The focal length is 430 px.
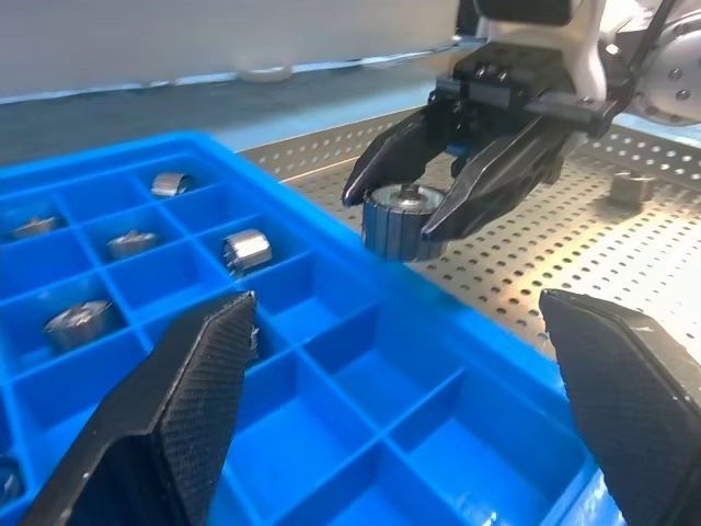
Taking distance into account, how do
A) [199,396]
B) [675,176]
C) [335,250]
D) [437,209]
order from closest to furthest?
[199,396], [437,209], [335,250], [675,176]

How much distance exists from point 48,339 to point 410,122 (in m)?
0.21

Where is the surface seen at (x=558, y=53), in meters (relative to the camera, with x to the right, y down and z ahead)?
(0.087, -0.089, 0.175)

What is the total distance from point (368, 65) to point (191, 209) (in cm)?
61.1

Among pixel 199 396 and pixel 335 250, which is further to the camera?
pixel 335 250

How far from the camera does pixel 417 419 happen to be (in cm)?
18.1

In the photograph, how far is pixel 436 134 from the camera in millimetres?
205

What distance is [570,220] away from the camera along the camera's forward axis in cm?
38.3

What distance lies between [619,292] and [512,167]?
0.656ft

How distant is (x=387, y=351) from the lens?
227mm

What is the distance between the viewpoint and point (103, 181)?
0.995ft

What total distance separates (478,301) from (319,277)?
10.9 cm

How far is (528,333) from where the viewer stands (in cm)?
26.2

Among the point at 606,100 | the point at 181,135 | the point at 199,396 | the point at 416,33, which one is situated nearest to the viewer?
the point at 199,396

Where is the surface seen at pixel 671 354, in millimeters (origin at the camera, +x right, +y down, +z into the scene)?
(53, 14, 69)

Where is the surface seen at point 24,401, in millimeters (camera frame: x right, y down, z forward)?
(-136, 56, 178)

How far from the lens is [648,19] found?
20.8 centimetres

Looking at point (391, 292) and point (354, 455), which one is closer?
point (354, 455)

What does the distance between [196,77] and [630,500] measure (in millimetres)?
702

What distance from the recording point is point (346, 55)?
76.6 cm

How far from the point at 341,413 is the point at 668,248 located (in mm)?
323

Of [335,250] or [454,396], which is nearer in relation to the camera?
[454,396]

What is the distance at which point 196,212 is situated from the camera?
12.05 inches
